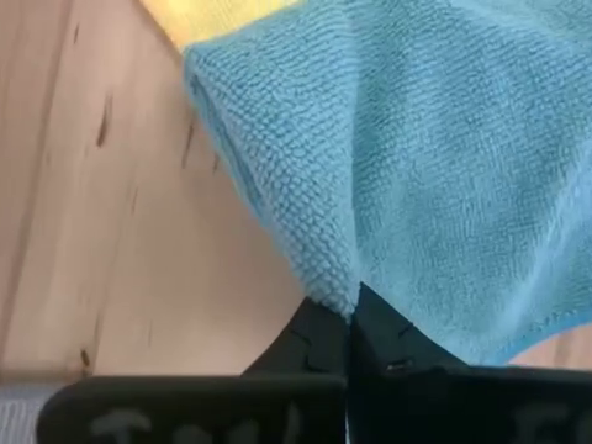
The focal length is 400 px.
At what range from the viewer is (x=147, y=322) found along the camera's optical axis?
0.13m

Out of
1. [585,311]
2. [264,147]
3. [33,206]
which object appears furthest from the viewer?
[585,311]

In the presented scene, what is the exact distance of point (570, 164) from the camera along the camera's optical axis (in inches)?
5.12

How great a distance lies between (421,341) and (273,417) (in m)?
0.04

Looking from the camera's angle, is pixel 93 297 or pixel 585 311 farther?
pixel 585 311

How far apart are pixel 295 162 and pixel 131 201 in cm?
6.5

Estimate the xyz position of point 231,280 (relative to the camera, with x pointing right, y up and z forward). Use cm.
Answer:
(-2.3, -2.1, 14.1)

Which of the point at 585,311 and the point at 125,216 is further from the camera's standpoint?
the point at 585,311

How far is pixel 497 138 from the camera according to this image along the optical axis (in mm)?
130

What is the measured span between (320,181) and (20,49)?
10.2 centimetres

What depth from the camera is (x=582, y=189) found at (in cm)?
14.0

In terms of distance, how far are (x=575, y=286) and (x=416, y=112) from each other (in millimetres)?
95

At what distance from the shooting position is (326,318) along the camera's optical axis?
79 millimetres

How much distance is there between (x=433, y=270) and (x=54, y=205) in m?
0.13

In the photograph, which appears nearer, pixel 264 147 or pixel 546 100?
pixel 264 147

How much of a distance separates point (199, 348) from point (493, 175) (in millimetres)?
115

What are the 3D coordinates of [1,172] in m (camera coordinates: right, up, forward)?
(-0.089, 0.015, 0.120)

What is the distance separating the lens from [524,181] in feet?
0.43

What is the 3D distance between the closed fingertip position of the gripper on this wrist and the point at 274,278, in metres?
0.04

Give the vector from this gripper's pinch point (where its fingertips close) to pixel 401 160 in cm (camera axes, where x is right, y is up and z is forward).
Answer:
(2.4, 3.8, 1.7)

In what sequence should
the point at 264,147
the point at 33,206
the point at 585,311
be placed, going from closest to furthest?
1. the point at 264,147
2. the point at 33,206
3. the point at 585,311

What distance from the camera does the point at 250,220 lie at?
14.2cm

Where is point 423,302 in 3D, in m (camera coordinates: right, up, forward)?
(0.045, -0.028, 0.141)

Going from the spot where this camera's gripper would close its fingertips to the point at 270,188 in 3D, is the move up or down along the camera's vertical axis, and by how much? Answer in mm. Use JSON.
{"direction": "up", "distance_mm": 27}

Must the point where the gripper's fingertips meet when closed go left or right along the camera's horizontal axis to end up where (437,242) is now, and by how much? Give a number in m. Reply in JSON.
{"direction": "right", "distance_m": 0.038}

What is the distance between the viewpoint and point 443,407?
0.04 metres

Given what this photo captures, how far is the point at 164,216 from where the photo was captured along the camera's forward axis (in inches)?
5.26
